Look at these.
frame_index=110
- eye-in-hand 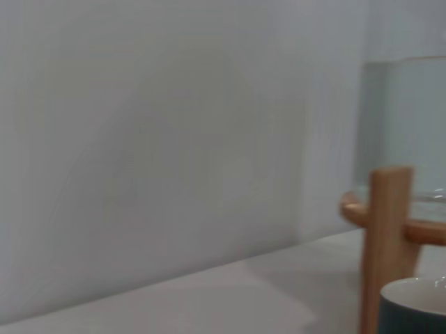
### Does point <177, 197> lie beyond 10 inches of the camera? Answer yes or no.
yes

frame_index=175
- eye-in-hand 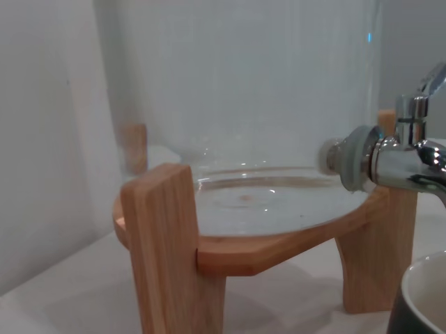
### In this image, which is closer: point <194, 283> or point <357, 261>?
point <194, 283>

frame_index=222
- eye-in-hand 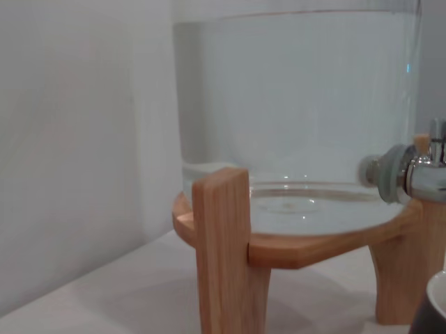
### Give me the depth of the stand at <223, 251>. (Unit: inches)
about 8.0 inches

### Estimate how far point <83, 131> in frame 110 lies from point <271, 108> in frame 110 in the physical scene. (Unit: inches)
about 8.7 inches

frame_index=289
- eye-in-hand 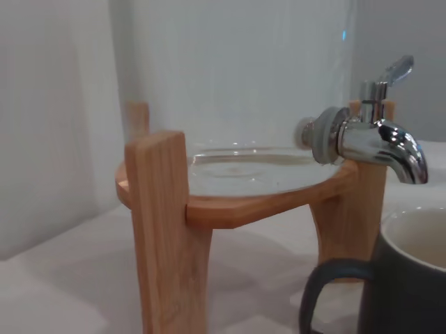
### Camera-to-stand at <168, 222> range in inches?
about 8.4 inches

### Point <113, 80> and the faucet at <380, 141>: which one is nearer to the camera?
the faucet at <380, 141>

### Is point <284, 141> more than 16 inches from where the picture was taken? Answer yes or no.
no

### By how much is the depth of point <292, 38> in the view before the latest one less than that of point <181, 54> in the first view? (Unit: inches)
8.6 inches

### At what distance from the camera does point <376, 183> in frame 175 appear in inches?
about 7.8 inches

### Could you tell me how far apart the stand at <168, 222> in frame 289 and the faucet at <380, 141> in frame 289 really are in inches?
about 4.5 inches

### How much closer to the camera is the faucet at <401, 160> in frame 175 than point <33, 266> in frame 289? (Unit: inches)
7.0 inches

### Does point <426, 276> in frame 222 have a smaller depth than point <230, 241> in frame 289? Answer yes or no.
yes

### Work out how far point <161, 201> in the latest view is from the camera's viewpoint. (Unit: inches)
about 8.1 inches

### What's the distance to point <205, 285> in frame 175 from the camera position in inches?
about 7.8 inches

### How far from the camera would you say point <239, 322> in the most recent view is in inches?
about 11.3 inches

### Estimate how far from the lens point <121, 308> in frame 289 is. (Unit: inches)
about 12.1 inches

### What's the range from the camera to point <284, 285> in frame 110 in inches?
about 17.1 inches

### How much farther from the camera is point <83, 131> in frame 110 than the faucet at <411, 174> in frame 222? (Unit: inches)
6.7 inches

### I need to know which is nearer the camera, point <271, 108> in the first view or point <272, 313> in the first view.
point <272, 313> in the first view

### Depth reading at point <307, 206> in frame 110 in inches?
about 22.1 inches

